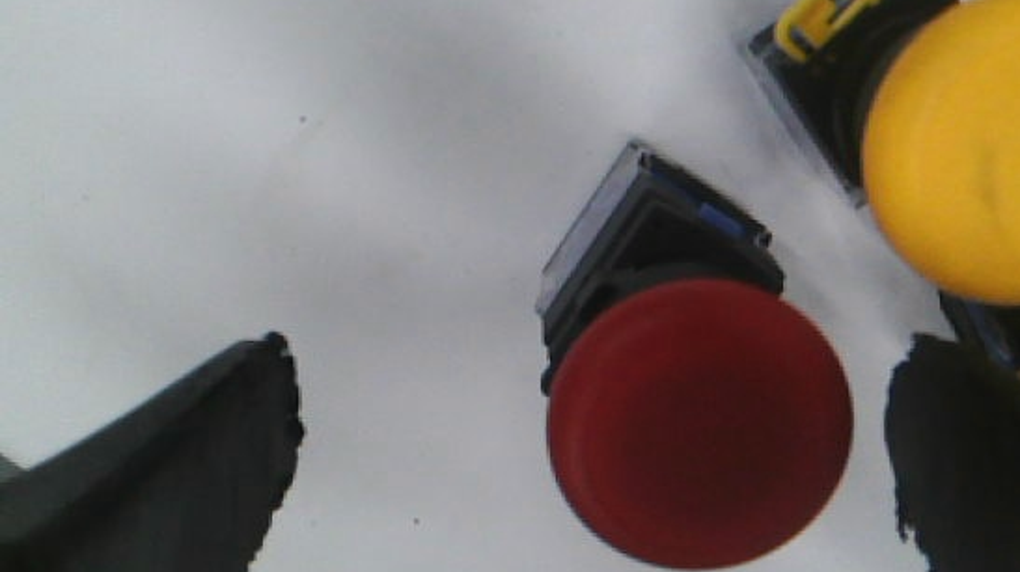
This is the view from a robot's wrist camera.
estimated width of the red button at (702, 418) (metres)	0.038
